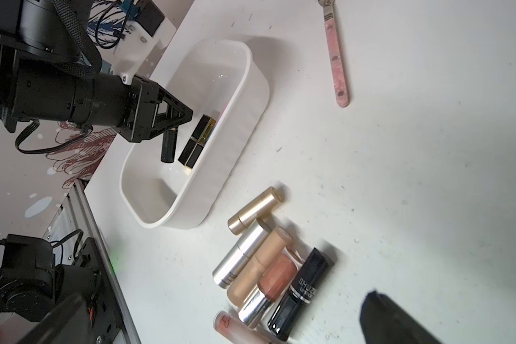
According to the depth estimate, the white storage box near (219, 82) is 18.0 in from the camera.
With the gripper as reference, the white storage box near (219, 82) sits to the left.
